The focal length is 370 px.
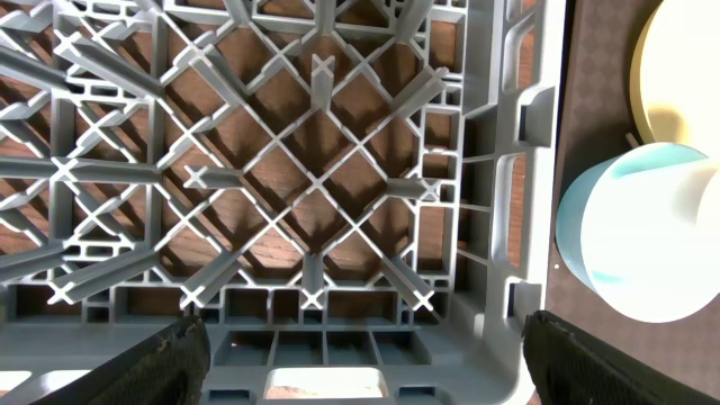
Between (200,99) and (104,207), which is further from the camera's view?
(200,99)

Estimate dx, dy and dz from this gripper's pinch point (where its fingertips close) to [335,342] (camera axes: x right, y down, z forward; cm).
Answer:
(-1.7, 6.2, 15.6)

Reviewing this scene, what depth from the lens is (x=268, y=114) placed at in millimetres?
252

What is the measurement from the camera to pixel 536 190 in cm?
17.4

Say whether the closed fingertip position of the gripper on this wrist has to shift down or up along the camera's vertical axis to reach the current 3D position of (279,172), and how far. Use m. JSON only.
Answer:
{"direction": "up", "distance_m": 0.055}

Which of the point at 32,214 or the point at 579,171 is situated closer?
the point at 32,214

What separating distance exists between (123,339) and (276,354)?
9.2 cm

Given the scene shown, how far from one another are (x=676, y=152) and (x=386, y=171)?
19.6 centimetres

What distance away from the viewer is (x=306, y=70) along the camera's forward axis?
0.826 feet

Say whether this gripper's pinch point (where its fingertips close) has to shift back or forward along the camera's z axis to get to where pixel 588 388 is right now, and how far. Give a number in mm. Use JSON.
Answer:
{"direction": "back", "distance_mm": 31}

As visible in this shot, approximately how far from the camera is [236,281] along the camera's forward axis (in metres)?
0.25

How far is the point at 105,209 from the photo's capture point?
0.738 feet

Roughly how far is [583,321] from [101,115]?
0.38 metres

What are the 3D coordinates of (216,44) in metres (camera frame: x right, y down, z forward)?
(-0.098, -0.106, 0.243)

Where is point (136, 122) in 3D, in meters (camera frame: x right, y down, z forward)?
(-0.149, -0.054, 0.239)

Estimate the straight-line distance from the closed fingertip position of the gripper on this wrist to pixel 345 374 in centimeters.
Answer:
11.9

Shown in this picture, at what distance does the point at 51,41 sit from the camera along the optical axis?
0.23 m

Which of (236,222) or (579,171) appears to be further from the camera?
(579,171)

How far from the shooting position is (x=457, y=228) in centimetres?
26.2

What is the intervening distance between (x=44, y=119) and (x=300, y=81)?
167mm

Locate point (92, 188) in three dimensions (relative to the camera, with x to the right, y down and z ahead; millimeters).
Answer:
(-175, -10, 235)

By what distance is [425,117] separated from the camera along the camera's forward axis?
26.3cm

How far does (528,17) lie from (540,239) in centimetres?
11.6

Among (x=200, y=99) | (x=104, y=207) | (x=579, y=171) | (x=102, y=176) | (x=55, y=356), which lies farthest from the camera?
(x=579, y=171)

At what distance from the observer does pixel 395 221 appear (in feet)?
0.87

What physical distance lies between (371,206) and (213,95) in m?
0.13

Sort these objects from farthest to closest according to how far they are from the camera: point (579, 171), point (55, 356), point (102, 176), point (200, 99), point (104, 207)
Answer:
point (579, 171) > point (200, 99) > point (104, 207) > point (55, 356) > point (102, 176)
